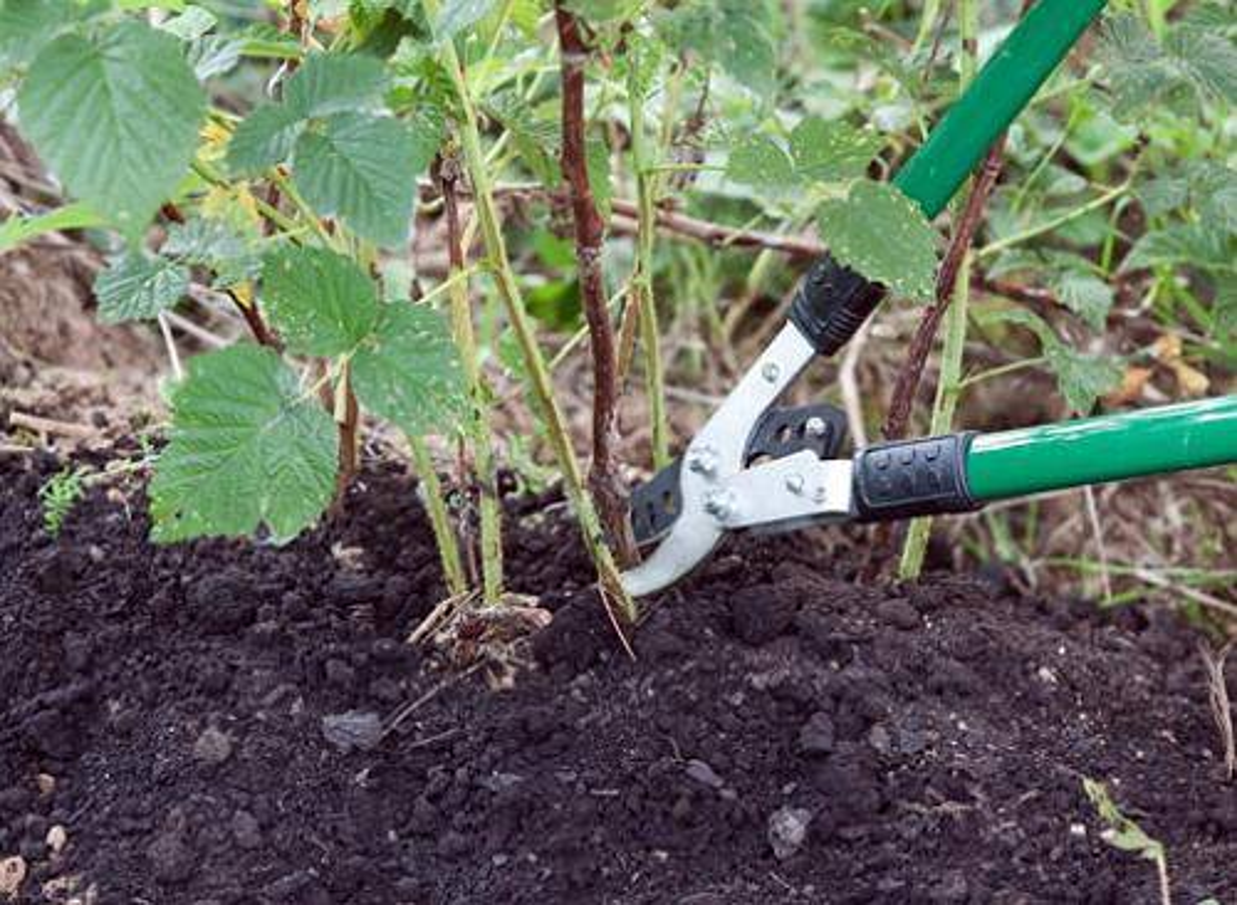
Q1. which of the black rubber grip at [914, 478] and the green leaf at [115, 119] does the camera see from farther away
A1. the black rubber grip

Q2. What's the z-distance of the reddish brown stem at [941, 295] from the camera?
A2. 1.88 meters

Q3. hey which is further back, the thin branch at [671, 226] or the curved cutting blade at [718, 466]
A3. the thin branch

Q4. How much is the distance from the spot at [352, 569] to the curved cutting blade at [718, 466]?
A4. 0.27 meters

Q5. Estimate how far from the lens the spot at [416, 757] is.
A5. 1.76 meters

Q6. Depth of the spot at [352, 569] from the viewer?
A6. 1.91 meters

Q7. i need the depth for the spot at [367, 708]
A7. 1.79 meters

Q8. How far is the spot at [1062, 21] from where the picture was taken?
A8. 1.70 meters

